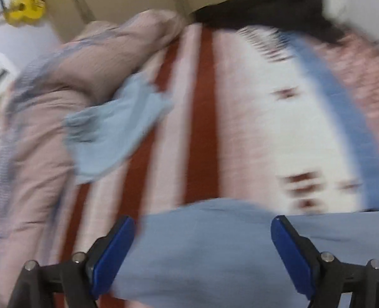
<question>Depth estimate for the light blue cloth at (116, 129), please. Use millimeters.</question>
<answer>around 439 millimeters</answer>
<question>From the camera's point of view, is the pants at (220, 255) more than 100 millimeters away? (yes/no)</question>
<answer>yes</answer>
<question>What's the distance from my viewpoint to the surface at (181, 5) in millimeters?</question>
<answer>around 1236 millimeters</answer>
<question>How far into the scene is the surface at (202, 201), counting from the camera in millimeters?</question>
<answer>around 289 millimeters</answer>
<question>For this photo, is the surface at (68, 304) or the surface at (154, 200) closer to the camera?</question>
<answer>the surface at (68, 304)</answer>
<question>I need to know which of the surface at (187, 112) and the surface at (233, 300) is farther from the camera.</question>
<answer>the surface at (187, 112)</answer>
<question>Camera distance of the surface at (328, 197) in millimeters?</question>
<answer>around 223 millimeters</answer>
